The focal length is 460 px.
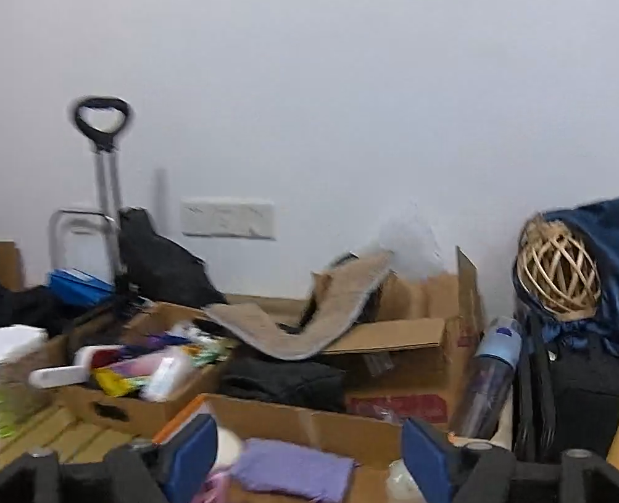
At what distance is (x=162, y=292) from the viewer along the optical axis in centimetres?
95.8

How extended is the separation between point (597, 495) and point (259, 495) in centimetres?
47.8

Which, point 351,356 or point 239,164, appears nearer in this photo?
point 351,356

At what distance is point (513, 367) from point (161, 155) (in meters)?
0.98

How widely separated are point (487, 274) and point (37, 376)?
0.91 m

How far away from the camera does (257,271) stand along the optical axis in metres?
1.16

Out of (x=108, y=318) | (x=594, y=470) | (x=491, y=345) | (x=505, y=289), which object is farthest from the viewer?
(x=505, y=289)

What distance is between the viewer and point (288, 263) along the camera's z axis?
44.48 inches

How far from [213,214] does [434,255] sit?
561mm

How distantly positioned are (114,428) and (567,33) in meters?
1.16

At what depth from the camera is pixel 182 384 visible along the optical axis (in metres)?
0.59

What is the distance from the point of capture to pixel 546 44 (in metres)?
0.85

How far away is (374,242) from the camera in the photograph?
1.05m

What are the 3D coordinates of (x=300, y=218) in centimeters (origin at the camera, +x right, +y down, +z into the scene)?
(-2.1, -8.0, 109.6)

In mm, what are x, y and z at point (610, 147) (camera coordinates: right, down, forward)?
(660, -255, 846)

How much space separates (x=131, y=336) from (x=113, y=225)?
32.8 cm

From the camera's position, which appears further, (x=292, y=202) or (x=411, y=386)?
(x=292, y=202)

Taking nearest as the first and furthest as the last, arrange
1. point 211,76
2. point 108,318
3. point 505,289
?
1. point 108,318
2. point 505,289
3. point 211,76

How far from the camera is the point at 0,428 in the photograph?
1.811 ft

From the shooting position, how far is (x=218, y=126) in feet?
3.63

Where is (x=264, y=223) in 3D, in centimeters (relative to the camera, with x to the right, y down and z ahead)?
(-11.0, -6.9, 112.7)

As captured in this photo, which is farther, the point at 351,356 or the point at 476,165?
the point at 476,165

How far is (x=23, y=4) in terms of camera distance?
1.19 meters
